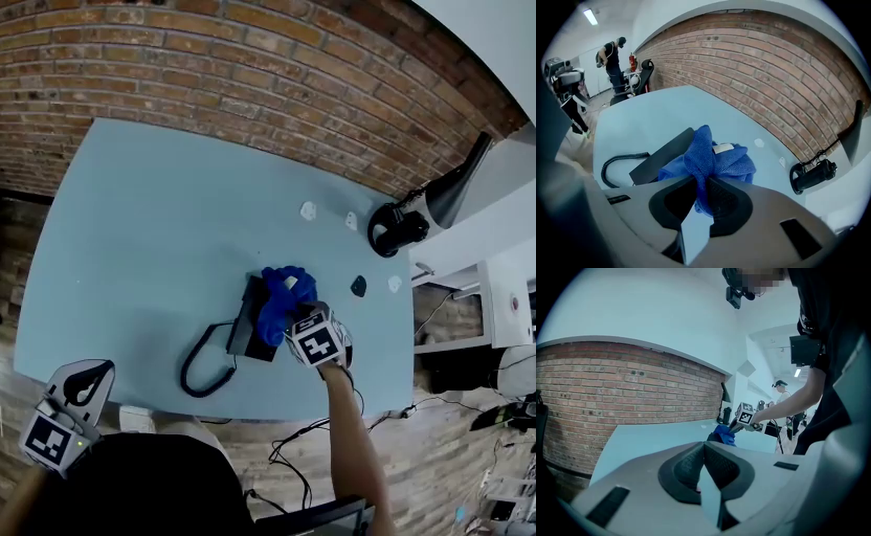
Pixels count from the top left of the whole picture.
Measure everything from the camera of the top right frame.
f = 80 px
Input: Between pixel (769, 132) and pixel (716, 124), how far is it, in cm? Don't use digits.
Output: Thirty-nine centimetres.
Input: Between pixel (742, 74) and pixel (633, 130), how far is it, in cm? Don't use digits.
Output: Sixty-six centimetres.
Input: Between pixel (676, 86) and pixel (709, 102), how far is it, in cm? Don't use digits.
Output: Thirty-seven centimetres.
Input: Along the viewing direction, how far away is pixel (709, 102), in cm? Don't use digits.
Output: Fifty-two centimetres.
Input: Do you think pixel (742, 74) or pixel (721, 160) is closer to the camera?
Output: Pixel (721, 160).
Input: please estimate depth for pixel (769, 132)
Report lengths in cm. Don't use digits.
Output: Forty-four centimetres.
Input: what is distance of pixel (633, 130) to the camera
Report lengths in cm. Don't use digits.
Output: Twenty-six centimetres.
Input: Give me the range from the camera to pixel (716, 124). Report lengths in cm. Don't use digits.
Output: Thirty-seven centimetres.
